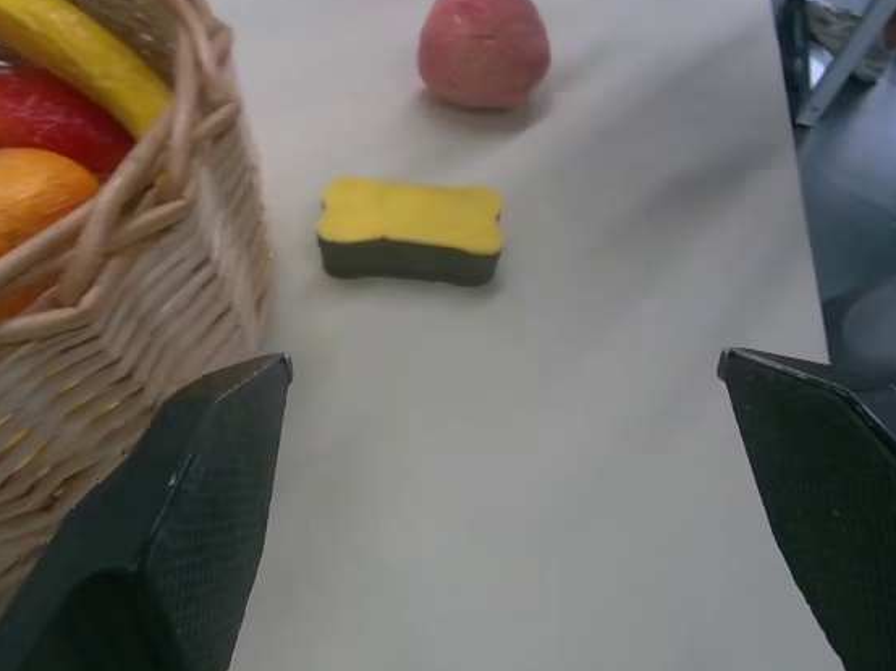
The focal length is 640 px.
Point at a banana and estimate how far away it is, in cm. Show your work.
Location: (60, 37)
Opposite edges: (43, 68), (82, 12)
Span in pixels = √((82 - 43)² + (68 - 12)²) = 68 px
Real span ≈ 2.3 cm
Distance from the camera = focal length · real span / span in pixels = 640 · 2.3 / 68 = 21.6 cm
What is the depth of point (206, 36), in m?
0.17
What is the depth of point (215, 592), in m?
0.07
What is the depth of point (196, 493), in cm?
6.6
